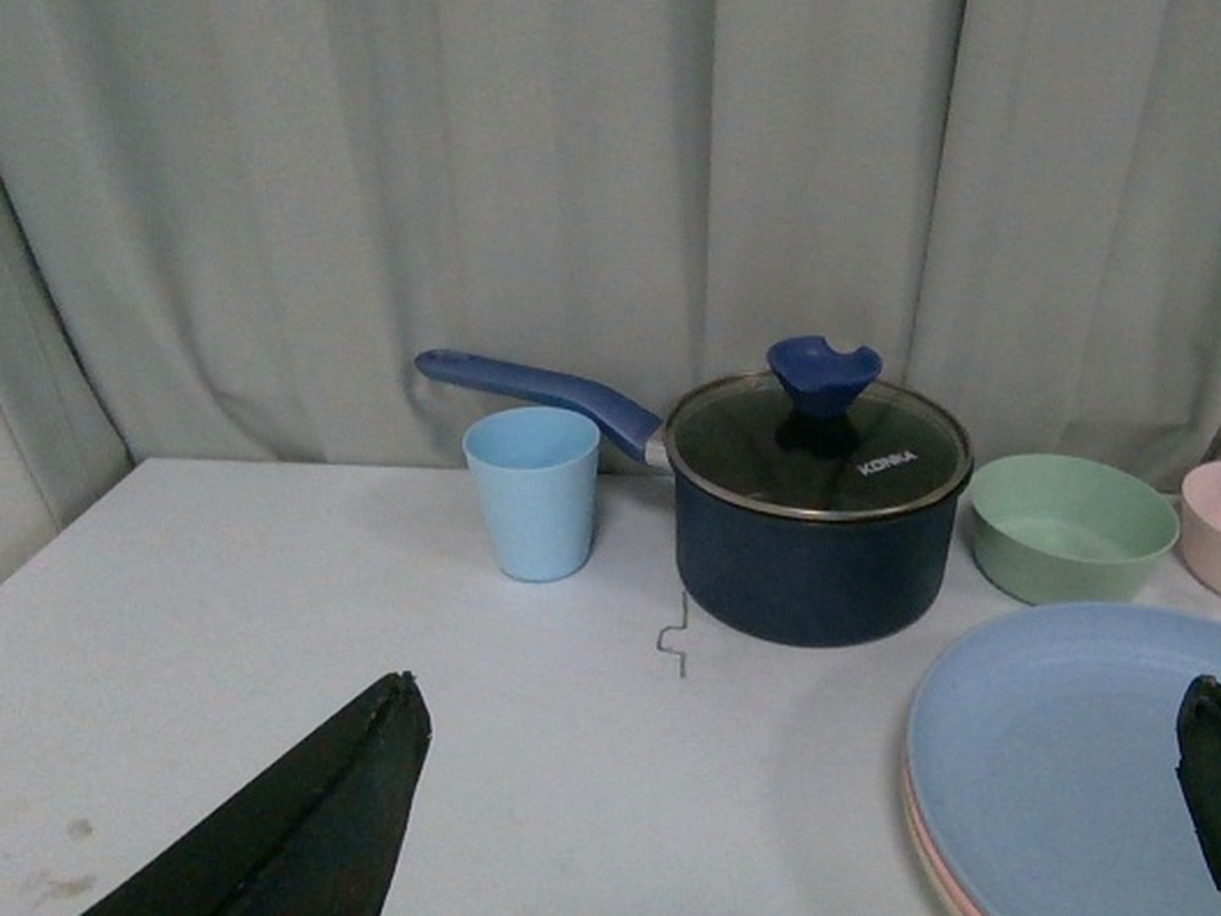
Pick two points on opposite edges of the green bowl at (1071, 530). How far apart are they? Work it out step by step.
Physical span ≈ 11.4 cm
Opposite edges: (974, 528), (1178, 528)
Span in pixels = 1178 − 974 = 204 px
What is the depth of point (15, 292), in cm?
54.4
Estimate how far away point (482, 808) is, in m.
0.404
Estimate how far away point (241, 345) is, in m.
0.592
